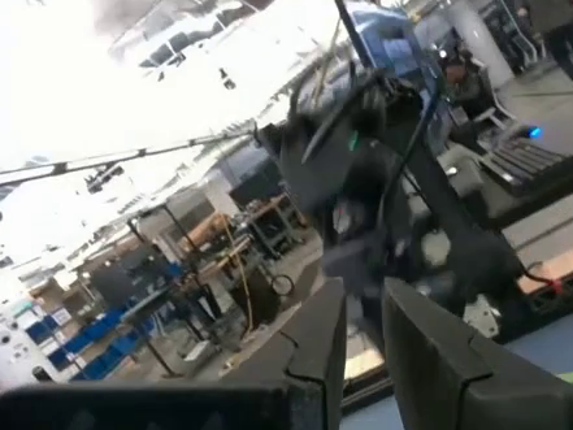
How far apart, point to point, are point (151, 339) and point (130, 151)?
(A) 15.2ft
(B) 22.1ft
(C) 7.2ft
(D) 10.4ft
C
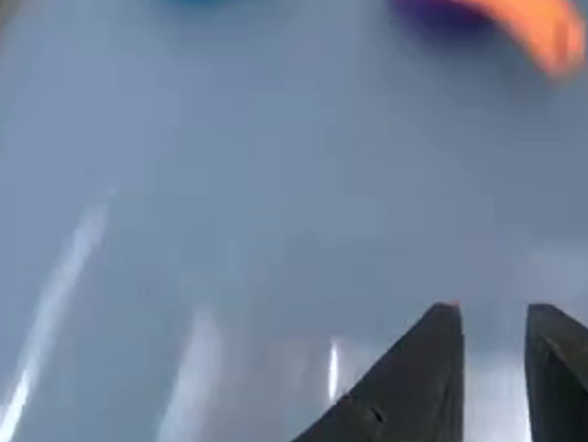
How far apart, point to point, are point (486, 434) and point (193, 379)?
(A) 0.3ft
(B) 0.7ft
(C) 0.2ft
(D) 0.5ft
D
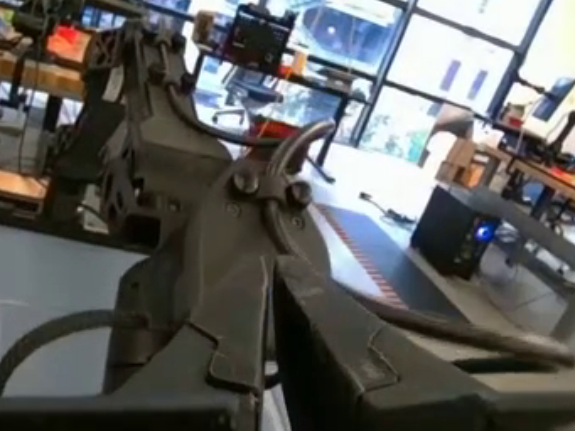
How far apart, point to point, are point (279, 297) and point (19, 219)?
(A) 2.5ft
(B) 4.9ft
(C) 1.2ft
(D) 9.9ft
A
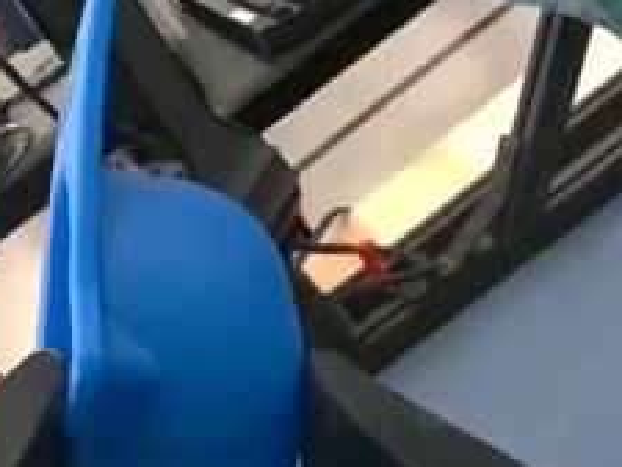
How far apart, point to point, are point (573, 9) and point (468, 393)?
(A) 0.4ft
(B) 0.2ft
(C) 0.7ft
C
